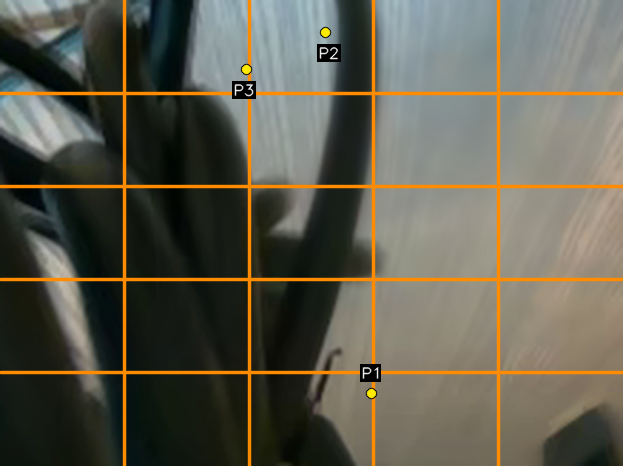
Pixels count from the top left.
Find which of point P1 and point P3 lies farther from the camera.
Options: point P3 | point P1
point P1
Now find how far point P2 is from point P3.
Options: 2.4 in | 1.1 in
1.1 in
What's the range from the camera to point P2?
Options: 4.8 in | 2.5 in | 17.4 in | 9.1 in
9.1 in
